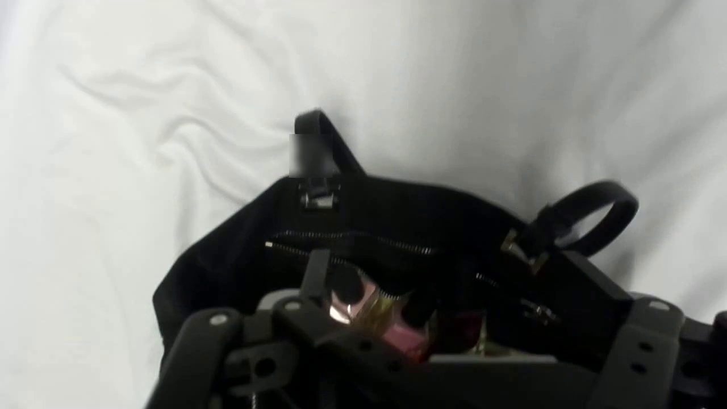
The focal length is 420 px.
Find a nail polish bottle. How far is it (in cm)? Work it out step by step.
Position in the image: (407, 334)
Opposite edges: (391, 314), (428, 328)
Size in the image = sqrt((428 - 391)**2 + (328 - 314)**2) = 40 px
Actual size ~ 2.7 cm
Depth = focal length * actual size / size in the image = 420 * 2.7 / 40 = 28.4 cm
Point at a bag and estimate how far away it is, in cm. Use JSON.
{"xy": [422, 234], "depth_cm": 26.2}
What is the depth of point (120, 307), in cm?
38.3
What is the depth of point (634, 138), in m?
0.288
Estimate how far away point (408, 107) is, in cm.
31.2
